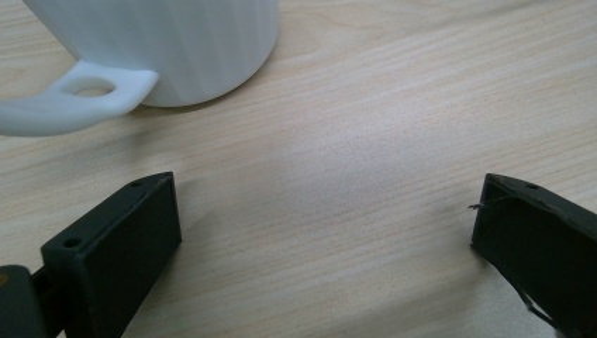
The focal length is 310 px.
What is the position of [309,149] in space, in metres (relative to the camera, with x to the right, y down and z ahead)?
(0.004, -0.007, 0.112)

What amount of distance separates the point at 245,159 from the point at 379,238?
5.4 centimetres

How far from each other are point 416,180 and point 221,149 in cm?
7.1

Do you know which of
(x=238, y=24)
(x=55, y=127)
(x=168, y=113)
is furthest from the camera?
(x=168, y=113)

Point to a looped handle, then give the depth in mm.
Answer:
(66,104), 82 mm

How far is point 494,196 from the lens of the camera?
0.239 ft

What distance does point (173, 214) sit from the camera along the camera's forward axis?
83mm

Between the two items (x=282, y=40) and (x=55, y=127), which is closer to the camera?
(x=55, y=127)

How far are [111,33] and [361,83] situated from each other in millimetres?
88

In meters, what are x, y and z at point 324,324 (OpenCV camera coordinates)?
(0.007, 0.045, 0.087)

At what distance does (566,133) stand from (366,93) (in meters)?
0.08

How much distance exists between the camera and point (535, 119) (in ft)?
0.38

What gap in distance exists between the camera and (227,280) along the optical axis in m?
0.09

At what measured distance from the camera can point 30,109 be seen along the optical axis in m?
0.07

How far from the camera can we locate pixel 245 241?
0.322ft

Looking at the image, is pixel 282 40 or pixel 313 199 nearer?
pixel 313 199

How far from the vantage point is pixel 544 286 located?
6.1 cm

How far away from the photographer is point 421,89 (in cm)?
12.4
